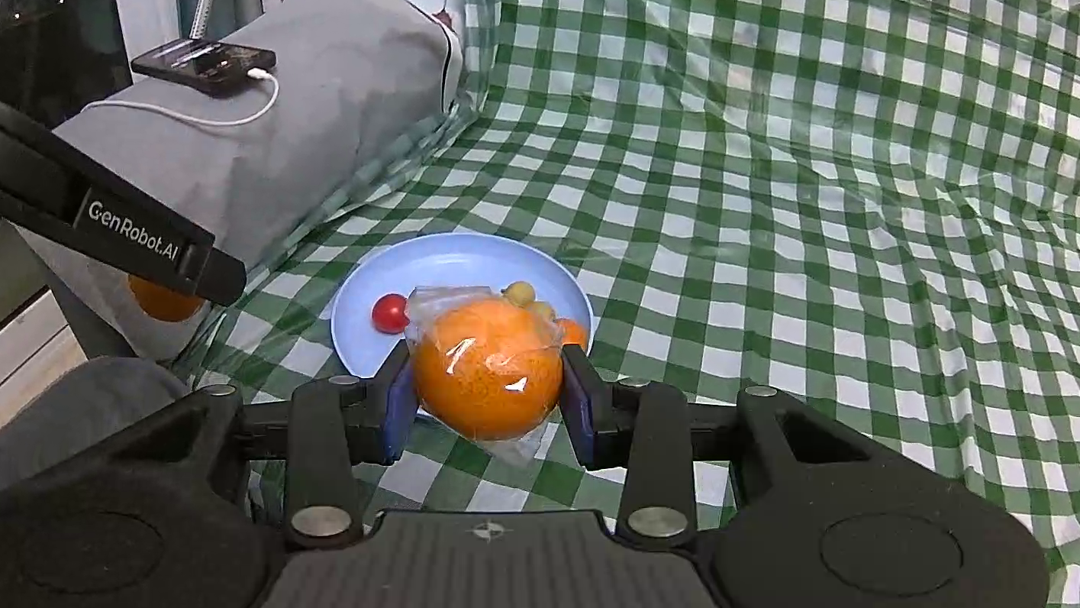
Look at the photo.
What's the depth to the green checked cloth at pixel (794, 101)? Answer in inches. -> The depth is 26.0 inches.
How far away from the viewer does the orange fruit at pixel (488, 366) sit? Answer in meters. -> The orange fruit at pixel (488, 366) sits about 0.120 meters away.
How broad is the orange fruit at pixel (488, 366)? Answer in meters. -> 0.032 meters
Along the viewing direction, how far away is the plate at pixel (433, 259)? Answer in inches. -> 19.4 inches.
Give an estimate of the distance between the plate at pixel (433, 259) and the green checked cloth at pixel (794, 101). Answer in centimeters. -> Straight line: 51.1 centimeters.
